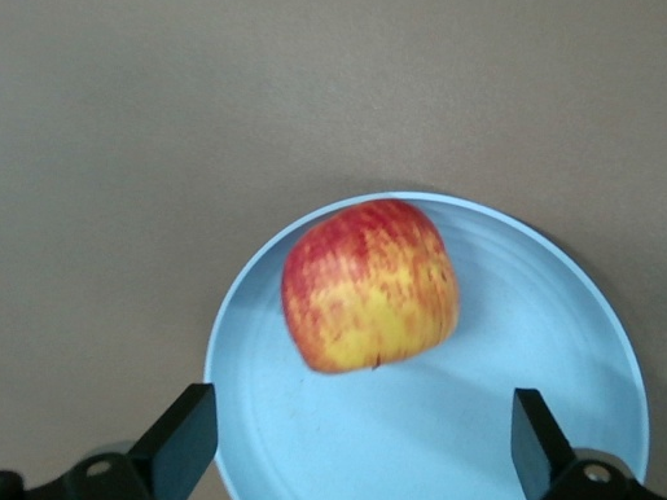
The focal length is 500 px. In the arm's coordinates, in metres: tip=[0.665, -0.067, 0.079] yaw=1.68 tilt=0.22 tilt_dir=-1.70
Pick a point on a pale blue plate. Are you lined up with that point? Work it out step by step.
Pale blue plate: pixel (496, 430)
Where the gripper would land: (409, 351)
Offset right in the picture ≈ 0.040 m
Offset up in the picture ≈ -0.036 m
Picture right, in the arm's axes = (cos(yaw), sin(yaw)) = (cos(1.68), sin(1.68)) = (-0.109, 0.994)
Picture up, in the arm's axes = (-sin(yaw), cos(yaw)) = (-0.994, -0.109)
Move = offset right · picture right + offset up · picture up = 0.040 · (-0.109, 0.994) + (-0.036) · (-0.994, -0.109) = (0.031, 0.044) m
Target = tip + move = (0.665, -0.067) + (0.031, 0.044) = (0.696, -0.023) m
Distance to move = √(0.031² + 0.044²) = 0.054 m
Lined up (within 0.02 m)? 0.054 ≥ 0.02, so no
